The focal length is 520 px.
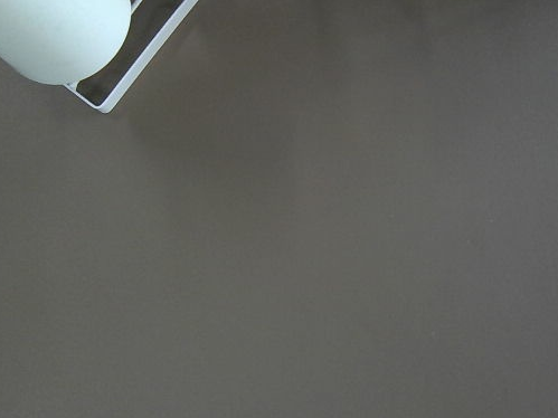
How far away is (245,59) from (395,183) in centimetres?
13.1

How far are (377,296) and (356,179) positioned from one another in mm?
78

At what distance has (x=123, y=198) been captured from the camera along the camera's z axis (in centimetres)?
35.2

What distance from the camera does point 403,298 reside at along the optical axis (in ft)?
1.11

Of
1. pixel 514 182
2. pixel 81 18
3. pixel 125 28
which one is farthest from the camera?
pixel 514 182

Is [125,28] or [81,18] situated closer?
[81,18]

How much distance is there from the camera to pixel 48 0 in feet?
0.78

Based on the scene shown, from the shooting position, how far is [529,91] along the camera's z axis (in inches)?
13.45

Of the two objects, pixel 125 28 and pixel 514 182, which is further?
pixel 514 182

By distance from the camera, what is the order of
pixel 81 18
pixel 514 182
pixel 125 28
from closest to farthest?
pixel 81 18
pixel 125 28
pixel 514 182

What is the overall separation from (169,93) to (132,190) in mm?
71

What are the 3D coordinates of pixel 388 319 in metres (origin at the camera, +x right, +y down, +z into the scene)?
(0.072, 0.072, 0.340)

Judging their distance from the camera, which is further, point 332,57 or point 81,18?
point 332,57

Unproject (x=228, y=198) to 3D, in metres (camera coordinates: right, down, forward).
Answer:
(-0.034, -0.007, 0.349)

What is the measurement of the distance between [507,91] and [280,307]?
20.9cm

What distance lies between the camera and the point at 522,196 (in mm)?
339

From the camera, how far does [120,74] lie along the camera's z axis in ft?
1.16

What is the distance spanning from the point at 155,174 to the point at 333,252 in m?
0.13

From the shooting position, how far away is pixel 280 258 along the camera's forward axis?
0.34 metres

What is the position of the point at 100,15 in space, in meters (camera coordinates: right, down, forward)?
(-0.088, -0.096, 0.256)

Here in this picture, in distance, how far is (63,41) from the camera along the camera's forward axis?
0.830 feet

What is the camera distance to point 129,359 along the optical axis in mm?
347
